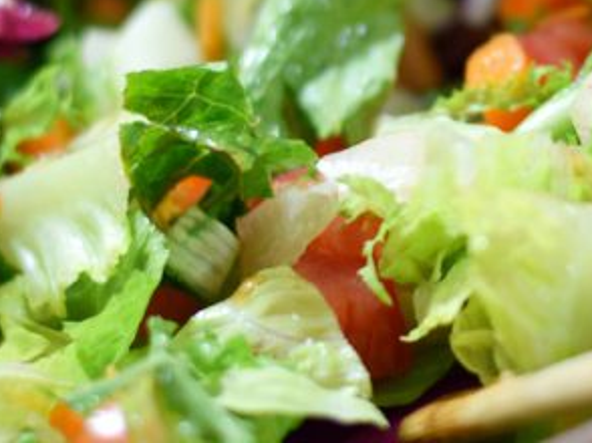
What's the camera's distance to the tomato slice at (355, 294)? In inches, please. Maybe 22.8 in.
